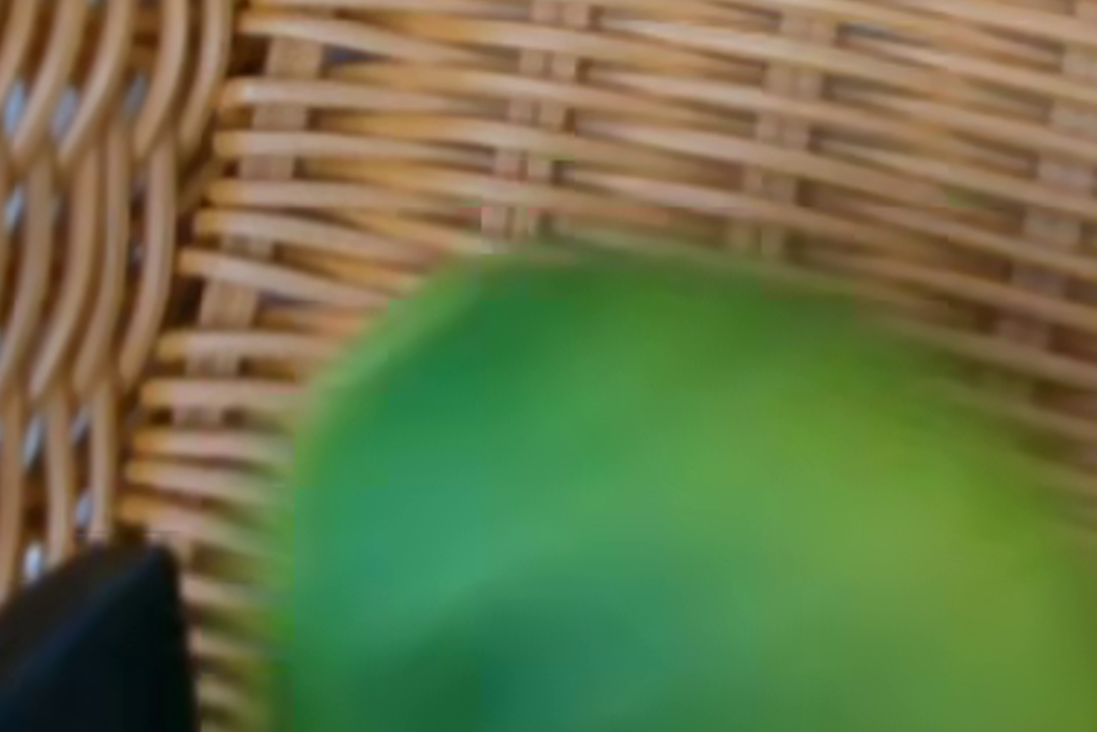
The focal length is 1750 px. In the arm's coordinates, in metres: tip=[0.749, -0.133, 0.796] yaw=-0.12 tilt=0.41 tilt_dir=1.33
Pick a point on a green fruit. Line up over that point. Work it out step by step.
Green fruit: pixel (707, 581)
Where the gripper would land: (827, 625)
Error right in the image ≈ -0.009 m
Error up in the image ≈ 0.006 m
Image right, in the arm's axes = (cos(yaw), sin(yaw)) = (cos(-0.12), sin(-0.12)) = (0.993, -0.120)
Image up, in the arm's axes = (-sin(yaw), cos(yaw)) = (0.120, 0.993)
Move = error right × image right + error up × image up = -0.009 × (0.993, -0.120) + 0.006 × (0.120, 0.993) = (-0.008, 0.007) m
New position = tip + move = (0.749, -0.133) + (-0.008, 0.007) = (0.741, -0.126) m
Distance to move = √((-0.008)² + 0.007²) = 0.011 m
Already lined up (within 0.02 m)? 0.011 < 0.02, so yes
